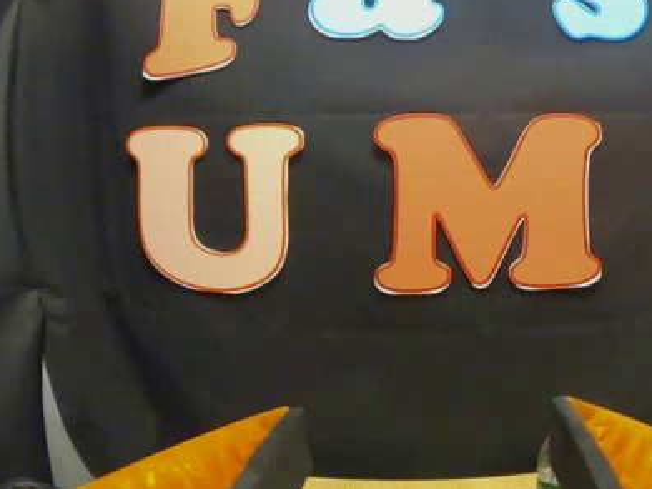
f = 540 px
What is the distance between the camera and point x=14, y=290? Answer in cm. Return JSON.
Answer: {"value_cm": 87.6}
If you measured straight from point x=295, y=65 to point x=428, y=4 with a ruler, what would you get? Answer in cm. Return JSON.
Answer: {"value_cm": 24.5}
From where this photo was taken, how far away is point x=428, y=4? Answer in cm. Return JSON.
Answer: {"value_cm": 75.4}
